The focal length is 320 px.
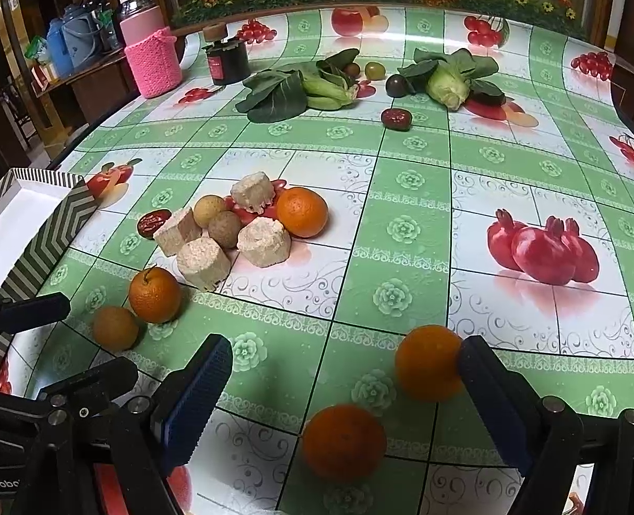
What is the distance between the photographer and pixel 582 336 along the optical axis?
0.431ft

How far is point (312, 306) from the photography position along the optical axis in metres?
0.169

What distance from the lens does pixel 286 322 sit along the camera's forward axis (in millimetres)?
165

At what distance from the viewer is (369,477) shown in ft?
0.368

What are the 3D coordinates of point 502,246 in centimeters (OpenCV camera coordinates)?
(11.6, -0.6, 17.7)

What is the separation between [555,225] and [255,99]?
305 millimetres

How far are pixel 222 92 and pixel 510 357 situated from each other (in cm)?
43.0

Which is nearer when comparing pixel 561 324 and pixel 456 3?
pixel 561 324

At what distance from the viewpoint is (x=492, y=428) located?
0.071 metres

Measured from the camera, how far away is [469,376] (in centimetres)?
9.3

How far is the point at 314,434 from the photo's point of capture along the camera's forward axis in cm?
10.8

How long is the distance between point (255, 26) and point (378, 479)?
0.617 meters

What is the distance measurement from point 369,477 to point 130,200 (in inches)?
10.88

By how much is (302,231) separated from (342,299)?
0.044 meters

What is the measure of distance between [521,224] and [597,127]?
0.273 meters

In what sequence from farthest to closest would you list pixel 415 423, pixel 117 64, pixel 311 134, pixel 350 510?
pixel 117 64
pixel 311 134
pixel 415 423
pixel 350 510

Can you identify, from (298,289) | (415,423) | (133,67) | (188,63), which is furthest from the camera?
(188,63)

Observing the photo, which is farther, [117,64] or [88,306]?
[117,64]

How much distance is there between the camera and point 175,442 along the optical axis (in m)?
0.065

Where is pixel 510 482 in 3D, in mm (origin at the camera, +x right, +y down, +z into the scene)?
(83, 102, 97)

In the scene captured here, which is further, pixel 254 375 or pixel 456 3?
pixel 456 3

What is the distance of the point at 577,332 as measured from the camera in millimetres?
134

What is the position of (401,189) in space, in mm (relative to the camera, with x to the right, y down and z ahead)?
(58, -47, 215)
